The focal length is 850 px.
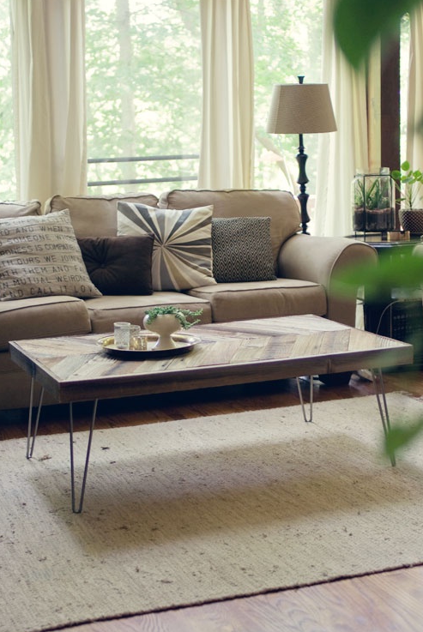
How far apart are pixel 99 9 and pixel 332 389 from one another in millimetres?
2528

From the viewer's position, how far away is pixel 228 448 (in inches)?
119

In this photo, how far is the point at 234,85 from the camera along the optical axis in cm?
494

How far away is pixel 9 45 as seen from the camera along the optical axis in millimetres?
4539

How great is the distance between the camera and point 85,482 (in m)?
2.47

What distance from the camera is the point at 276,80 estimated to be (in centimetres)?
521

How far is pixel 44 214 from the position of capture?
4.18 metres

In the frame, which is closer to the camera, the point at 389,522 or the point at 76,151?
the point at 389,522

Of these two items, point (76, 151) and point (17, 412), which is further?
point (76, 151)

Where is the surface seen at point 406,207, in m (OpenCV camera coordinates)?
(1.17, -0.65, 5.09)

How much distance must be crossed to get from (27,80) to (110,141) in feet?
1.95

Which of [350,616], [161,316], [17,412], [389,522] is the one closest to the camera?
[350,616]

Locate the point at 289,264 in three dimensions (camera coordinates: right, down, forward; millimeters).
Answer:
(388, -256, 4226)

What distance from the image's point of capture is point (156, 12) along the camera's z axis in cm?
488

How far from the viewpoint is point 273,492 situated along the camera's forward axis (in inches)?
102

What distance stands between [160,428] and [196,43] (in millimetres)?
2659

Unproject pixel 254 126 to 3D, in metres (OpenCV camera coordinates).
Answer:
(0.26, -1.14, 5.12)

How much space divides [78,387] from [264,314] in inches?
60.5

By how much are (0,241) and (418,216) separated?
2.13m

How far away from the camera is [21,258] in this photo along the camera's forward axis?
3690mm

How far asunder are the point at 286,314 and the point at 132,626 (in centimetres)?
211

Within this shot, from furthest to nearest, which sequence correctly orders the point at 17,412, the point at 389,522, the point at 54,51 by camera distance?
the point at 54,51
the point at 17,412
the point at 389,522

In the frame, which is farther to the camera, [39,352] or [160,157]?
[160,157]
